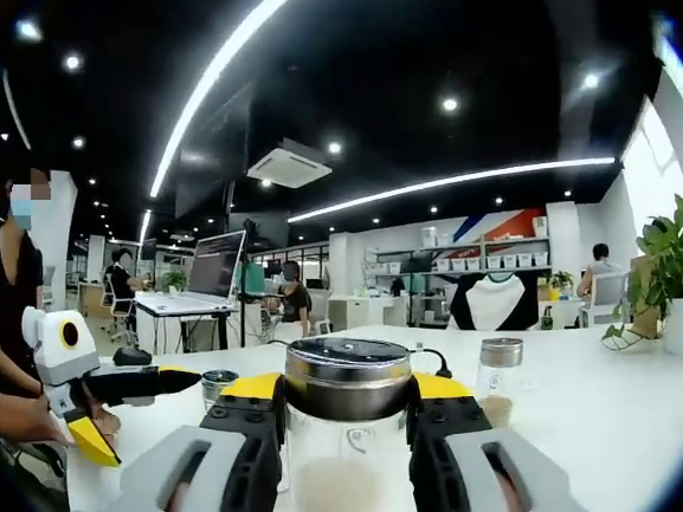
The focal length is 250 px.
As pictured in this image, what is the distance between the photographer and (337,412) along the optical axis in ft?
0.26

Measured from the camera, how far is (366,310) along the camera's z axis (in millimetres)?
3464

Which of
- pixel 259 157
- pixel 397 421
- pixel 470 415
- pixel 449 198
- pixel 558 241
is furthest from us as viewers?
pixel 449 198

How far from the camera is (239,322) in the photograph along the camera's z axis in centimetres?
193.7

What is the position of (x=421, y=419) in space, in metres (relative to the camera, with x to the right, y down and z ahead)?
(0.025, 0.052, 0.064)

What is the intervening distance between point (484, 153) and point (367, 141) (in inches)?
71.16

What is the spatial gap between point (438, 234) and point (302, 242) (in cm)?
317.5

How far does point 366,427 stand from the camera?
0.08 metres

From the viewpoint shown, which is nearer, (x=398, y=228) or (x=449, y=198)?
(x=449, y=198)

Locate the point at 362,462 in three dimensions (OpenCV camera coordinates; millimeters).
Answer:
(8, 85, 76)

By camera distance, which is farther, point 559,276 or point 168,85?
point 559,276

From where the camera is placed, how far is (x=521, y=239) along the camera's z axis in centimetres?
379.6

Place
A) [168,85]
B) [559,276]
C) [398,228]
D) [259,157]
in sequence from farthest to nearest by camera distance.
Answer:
[398,228] → [259,157] → [559,276] → [168,85]

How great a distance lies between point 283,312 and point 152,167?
11.205ft

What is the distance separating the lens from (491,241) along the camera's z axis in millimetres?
4281

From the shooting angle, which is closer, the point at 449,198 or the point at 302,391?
the point at 302,391

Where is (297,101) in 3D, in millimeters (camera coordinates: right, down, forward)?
(-497, -1740, 2386)

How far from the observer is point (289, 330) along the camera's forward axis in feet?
7.13

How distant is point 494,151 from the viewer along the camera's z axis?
3.04 meters

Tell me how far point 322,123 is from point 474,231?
3761 mm

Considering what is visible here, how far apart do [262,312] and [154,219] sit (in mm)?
4580

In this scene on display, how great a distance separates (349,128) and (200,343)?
2894mm

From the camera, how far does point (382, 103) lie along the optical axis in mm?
2416
